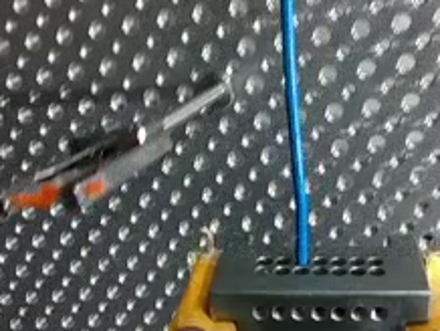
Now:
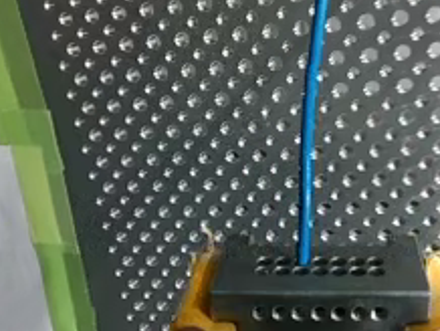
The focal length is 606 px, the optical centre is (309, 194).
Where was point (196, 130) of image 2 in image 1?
[46, 269]
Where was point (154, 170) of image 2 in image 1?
[8, 310]
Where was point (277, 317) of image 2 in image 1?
moved
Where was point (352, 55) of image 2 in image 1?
[191, 195]
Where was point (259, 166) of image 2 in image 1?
[114, 304]
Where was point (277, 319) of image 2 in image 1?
moved
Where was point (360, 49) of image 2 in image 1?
[198, 189]
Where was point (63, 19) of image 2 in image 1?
out of view
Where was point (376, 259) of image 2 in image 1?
on the gripper
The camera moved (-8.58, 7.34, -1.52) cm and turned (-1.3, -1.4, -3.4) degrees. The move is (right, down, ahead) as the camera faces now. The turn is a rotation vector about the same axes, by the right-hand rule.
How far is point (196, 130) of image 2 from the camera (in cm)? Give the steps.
In image 1: (46, 269)
Lens distortion: small
Corrected for the turn = (46, 269) rotated by (1.3, 1.4, 3.4) degrees = (60, 239)
Disparity in x = 60 - 196 = -136 px
Pixels from centre = 60 - 309 = -249 px
Depth = (focal length * move right - pixels from centre * move ahead) / disparity = (606 * (-8.58) - (-249) * (-1.52)) / (-136) = (-5199.48 - 378.48) / (-136) = -5577.96 / (-136) = 41.0 cm
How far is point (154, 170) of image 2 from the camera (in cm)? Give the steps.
In image 1: (8, 310)
Lens distortion: small
Corrected for the turn = (8, 310) rotated by (1.3, 1.4, 3.4) degrees = (21, 277)
Disparity in x = 21 - 154 = -133 px
Pixels from centre = 21 - 309 = -288 px
Depth = (focal length * move right - pixels from centre * move ahead) / disparity = (606 * (-8.58) - (-288) * (-1.52)) / (-133) = (-5199.48 - 437.76) / (-133) = -5637.24 / (-133) = 42.4 cm
